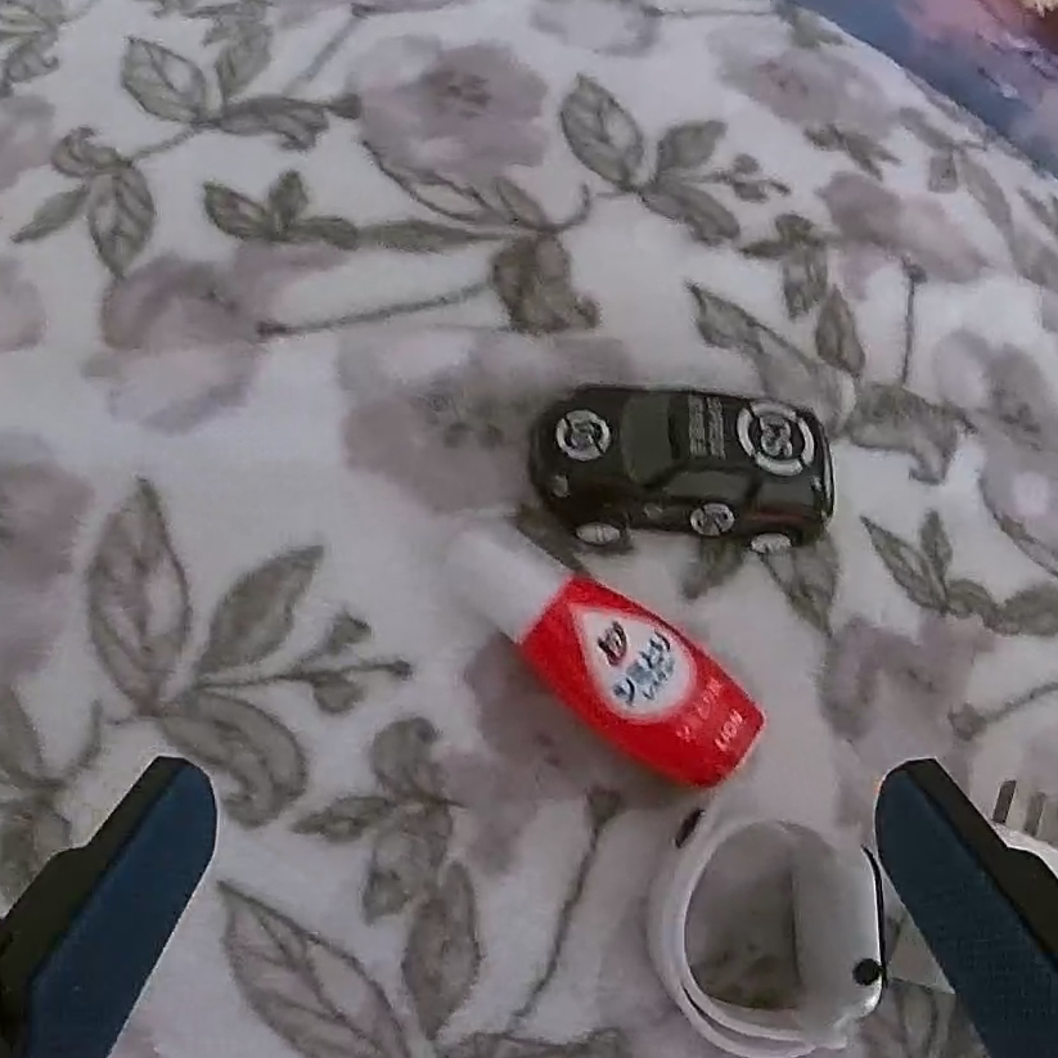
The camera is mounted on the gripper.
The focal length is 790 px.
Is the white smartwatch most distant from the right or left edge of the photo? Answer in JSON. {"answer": "left"}
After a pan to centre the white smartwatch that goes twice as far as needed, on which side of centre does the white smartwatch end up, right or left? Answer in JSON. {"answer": "left"}
